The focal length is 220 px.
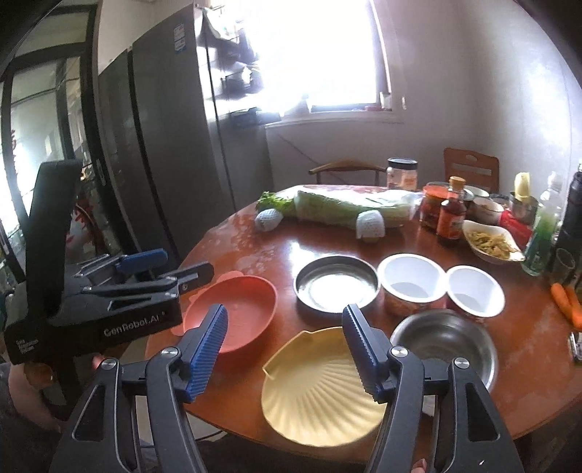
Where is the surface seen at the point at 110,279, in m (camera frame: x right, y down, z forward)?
(-0.158, 0.027, 0.153)

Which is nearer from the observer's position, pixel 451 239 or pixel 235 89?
pixel 451 239

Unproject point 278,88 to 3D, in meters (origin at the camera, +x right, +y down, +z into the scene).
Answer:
(-0.064, -1.129, 1.286)

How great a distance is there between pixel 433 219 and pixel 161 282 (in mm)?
556

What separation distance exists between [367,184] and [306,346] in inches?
52.50

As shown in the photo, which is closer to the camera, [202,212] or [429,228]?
[429,228]

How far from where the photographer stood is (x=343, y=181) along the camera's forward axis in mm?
1407

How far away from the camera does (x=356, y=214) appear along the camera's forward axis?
19.00 inches

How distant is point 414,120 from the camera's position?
43.00 inches

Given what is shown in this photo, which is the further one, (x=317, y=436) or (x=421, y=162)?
(x=421, y=162)

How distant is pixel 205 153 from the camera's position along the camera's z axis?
2.937ft

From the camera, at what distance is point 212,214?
3.519ft

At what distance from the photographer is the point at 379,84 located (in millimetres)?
1095

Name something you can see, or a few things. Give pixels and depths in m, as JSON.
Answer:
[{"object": "orange plate", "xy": [240, 309], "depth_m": 0.342}, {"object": "yellow shell plate", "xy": [313, 393], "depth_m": 0.214}]

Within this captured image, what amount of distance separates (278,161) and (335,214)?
1.12 metres

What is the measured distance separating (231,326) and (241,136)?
107.7 centimetres

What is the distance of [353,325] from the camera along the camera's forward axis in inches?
3.91

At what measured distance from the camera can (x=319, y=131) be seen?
1317mm
